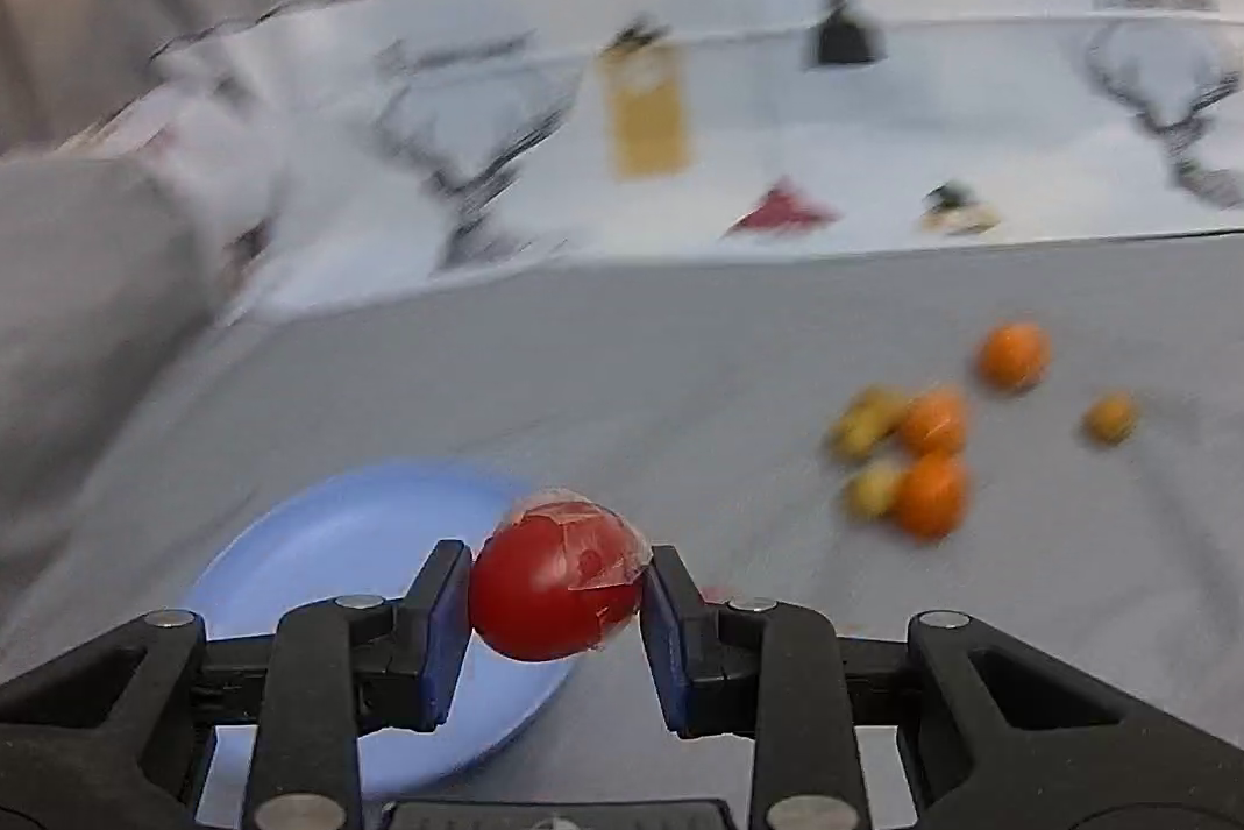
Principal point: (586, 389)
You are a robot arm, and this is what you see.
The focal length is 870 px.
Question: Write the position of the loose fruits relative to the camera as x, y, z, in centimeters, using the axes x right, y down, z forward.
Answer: [18.9, 4.0, 41.5]

